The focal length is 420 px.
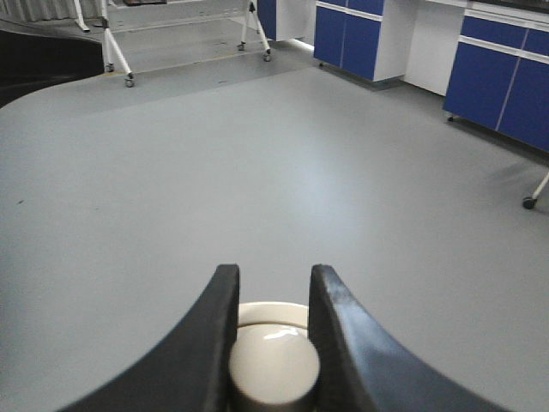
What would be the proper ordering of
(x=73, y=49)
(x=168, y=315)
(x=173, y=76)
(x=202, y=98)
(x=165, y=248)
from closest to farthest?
(x=73, y=49), (x=168, y=315), (x=165, y=248), (x=202, y=98), (x=173, y=76)

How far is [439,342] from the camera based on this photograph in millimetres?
1322

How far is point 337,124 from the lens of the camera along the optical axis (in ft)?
8.995

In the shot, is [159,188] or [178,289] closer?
[178,289]

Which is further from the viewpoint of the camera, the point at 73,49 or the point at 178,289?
the point at 178,289

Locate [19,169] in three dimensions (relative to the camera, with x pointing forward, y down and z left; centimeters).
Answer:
(223.7, -10.7, 132.1)

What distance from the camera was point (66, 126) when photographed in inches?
106.39

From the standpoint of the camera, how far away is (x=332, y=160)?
2328mm

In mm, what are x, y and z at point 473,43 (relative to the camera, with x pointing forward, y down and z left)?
(2425, -828, -1123)

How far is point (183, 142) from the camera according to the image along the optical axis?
252.3cm

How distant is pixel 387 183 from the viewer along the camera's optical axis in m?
2.129

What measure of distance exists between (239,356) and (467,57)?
275.8 centimetres

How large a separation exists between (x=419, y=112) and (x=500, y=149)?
0.624 metres

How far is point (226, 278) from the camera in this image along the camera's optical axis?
0.362 feet

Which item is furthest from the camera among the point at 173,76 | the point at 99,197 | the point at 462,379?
the point at 173,76

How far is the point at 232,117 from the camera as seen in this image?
2848mm

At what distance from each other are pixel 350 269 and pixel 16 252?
1295 millimetres

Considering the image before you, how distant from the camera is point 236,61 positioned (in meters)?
3.948

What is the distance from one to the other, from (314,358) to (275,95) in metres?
3.170

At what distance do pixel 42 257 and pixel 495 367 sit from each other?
1.609 meters

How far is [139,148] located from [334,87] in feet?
5.325

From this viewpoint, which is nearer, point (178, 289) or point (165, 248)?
point (178, 289)

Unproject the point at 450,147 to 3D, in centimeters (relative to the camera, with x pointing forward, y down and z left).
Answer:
(245.9, -24.7, -101.6)
